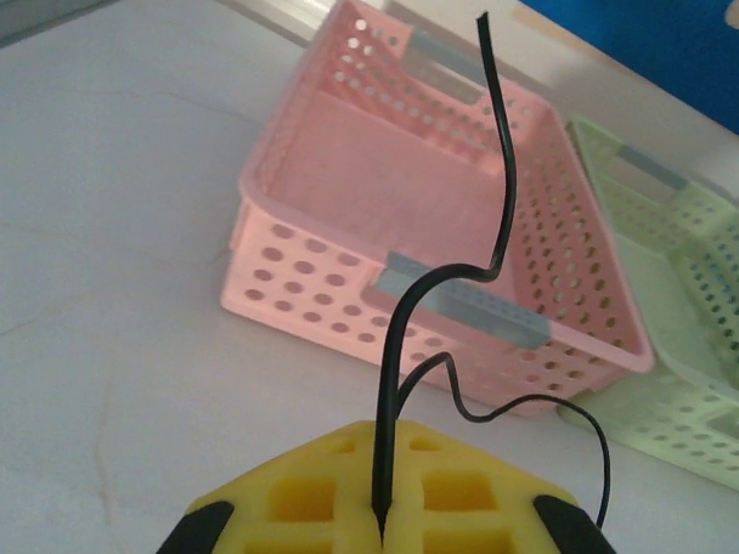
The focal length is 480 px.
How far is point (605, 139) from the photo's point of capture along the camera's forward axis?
0.437 meters

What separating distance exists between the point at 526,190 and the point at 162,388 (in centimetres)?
32.0

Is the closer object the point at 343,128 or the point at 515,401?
the point at 515,401

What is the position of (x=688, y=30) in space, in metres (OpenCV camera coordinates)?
(0.301, -0.232, 0.438)

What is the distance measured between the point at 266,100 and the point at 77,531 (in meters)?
0.318

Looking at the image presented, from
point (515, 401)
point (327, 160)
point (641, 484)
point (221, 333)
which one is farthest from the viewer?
point (327, 160)

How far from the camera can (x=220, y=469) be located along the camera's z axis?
0.195 meters

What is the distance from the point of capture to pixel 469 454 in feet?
0.249

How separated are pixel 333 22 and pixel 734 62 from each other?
39.5cm

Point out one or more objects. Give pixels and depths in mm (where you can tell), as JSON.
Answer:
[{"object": "pink perforated plastic basket", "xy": [305, 263], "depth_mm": 203}, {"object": "thin black wire", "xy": [509, 180]}]

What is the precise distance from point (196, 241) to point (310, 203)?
0.278ft

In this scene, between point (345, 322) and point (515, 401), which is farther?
point (515, 401)

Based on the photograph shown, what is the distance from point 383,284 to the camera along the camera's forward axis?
0.192m

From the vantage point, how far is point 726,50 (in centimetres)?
44.2

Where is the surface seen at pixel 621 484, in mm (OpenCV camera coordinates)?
(150, 123, 280)

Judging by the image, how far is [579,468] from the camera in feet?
0.899

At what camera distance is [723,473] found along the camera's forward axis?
0.993ft

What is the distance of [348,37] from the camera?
1.282 ft
